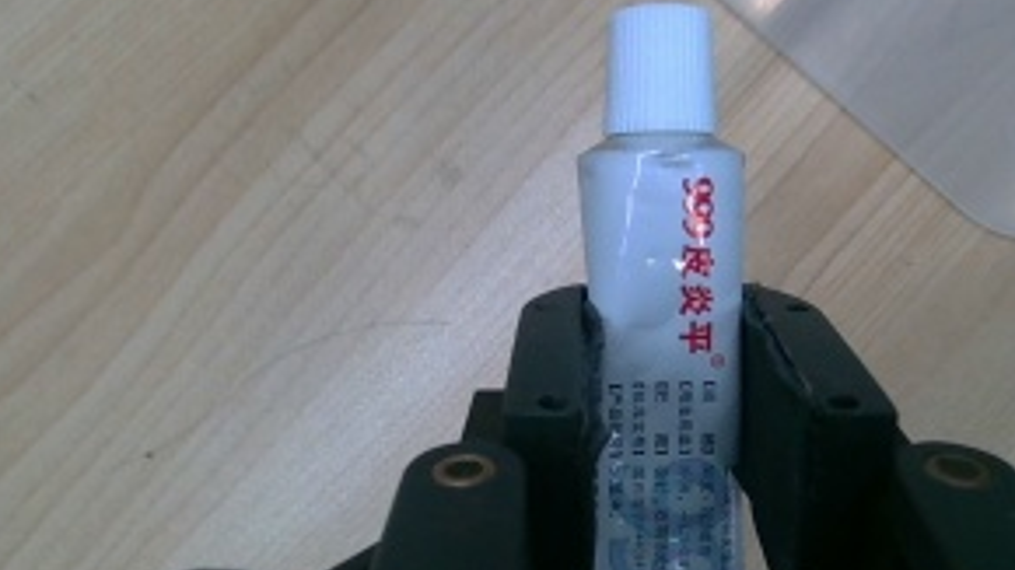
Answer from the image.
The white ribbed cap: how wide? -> 1.3 cm
